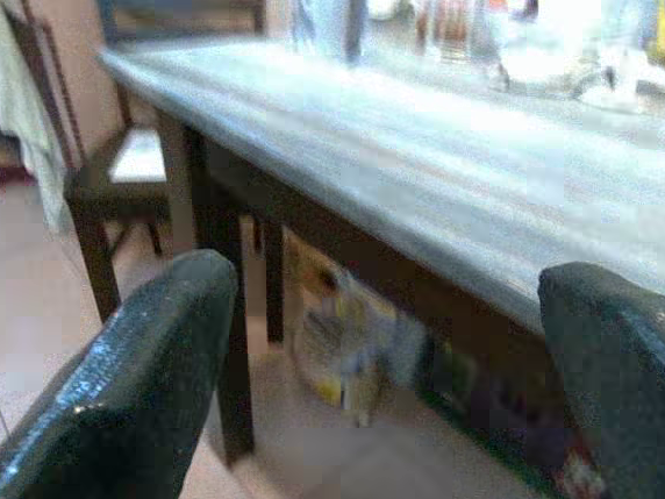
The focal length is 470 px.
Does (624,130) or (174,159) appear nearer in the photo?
(624,130)

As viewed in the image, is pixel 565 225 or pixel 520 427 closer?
pixel 565 225

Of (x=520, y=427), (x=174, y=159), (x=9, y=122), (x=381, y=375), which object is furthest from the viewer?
(x=9, y=122)

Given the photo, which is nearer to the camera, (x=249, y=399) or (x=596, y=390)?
(x=596, y=390)

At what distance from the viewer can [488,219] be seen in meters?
0.245

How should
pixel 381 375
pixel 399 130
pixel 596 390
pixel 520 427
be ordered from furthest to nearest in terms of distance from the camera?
1. pixel 381 375
2. pixel 520 427
3. pixel 399 130
4. pixel 596 390

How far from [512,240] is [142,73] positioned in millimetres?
371

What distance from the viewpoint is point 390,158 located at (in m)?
0.301

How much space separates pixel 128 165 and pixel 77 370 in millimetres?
985

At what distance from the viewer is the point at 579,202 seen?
26.6cm

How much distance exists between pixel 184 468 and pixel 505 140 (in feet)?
1.083

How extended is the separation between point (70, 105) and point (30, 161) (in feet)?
0.970

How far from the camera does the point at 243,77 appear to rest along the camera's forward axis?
1.444ft

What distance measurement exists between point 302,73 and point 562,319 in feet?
1.368

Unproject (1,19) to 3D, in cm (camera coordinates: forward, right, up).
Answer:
(114.6, -78.4, 54.6)

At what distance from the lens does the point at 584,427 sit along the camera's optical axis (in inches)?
3.32

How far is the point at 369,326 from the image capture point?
0.867m

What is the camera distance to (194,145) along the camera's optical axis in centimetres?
51.5

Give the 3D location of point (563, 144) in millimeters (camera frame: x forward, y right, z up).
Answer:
(345, 170, 77)

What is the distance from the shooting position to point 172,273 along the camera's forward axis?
8.4 centimetres

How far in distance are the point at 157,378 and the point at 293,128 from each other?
290 mm

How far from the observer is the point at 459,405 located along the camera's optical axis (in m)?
0.965

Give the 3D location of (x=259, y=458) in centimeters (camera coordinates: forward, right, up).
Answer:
(90.1, -13.8, -39.8)
